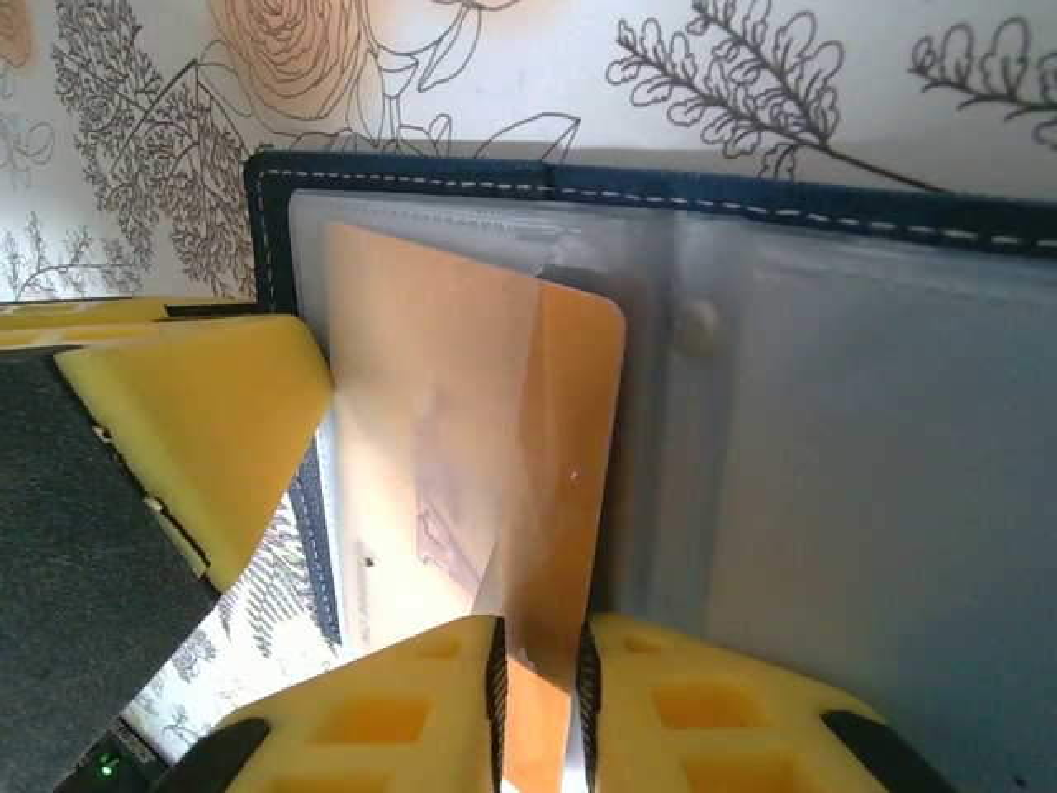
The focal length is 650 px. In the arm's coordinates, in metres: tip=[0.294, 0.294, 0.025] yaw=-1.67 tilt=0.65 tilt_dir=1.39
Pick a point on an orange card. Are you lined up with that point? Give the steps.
Orange card: at (496, 446)
Where the gripper would land if lowered vertically: (541, 641)
Offset right in the picture ≈ -0.008 m
Offset up in the picture ≈ 0.029 m
Picture right, in the arm's axes = (cos(yaw), sin(yaw)) = (cos(-1.67), sin(-1.67)) = (-0.099, -0.995)
Picture up, in the arm's axes = (-sin(yaw), cos(yaw)) = (0.995, -0.099)
Move = offset right × picture right + offset up × picture up = -0.008 × (-0.099, -0.995) + 0.029 × (0.995, -0.099) = (0.030, 0.005) m
New position = tip + move = (0.294, 0.294) + (0.030, 0.005) = (0.324, 0.299) m
Distance to move = √(0.030² + 0.005²) = 0.030 m
Lined up (within 0.02 m)? 0.030 ≥ 0.02, so no
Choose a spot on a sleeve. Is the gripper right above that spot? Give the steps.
Sleeve: at (430, 223)
Where the gripper would land if lowered vertically: (541, 641)
Offset right in the picture ≈ -0.021 m
Offset up in the picture ≈ 0.057 m
Picture right, in the arm's axes = (cos(yaw), sin(yaw)) = (cos(-1.67), sin(-1.67)) = (-0.099, -0.995)
Picture up, in the arm's axes = (-sin(yaw), cos(yaw)) = (0.995, -0.099)
Move = offset right × picture right + offset up × picture up = -0.021 × (-0.099, -0.995) + 0.057 × (0.995, -0.099) = (0.059, 0.015) m
New position = tip + move = (0.294, 0.294) + (0.059, 0.015) = (0.353, 0.309) m
Distance to move = √(0.059² + 0.015²) = 0.061 m
Lined up (within 0.02 m)? 0.061 ≥ 0.02, so no
